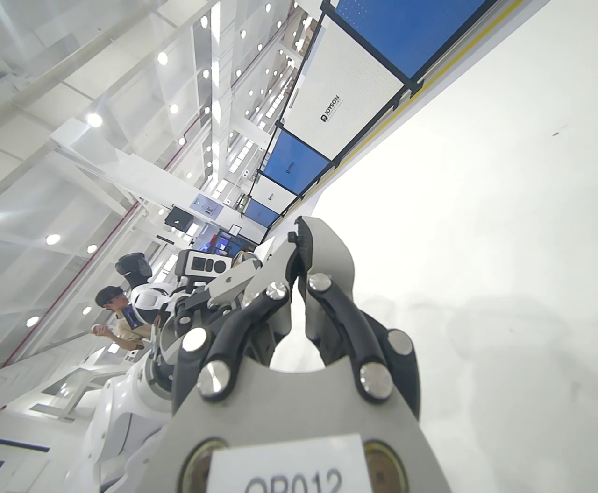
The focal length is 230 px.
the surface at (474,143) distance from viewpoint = 23 centimetres
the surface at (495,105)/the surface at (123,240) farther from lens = the surface at (123,240)
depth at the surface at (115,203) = 518 centimetres
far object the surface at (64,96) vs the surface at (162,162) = the surface at (162,162)
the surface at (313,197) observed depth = 346 centimetres
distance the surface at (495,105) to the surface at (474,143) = 5 centimetres
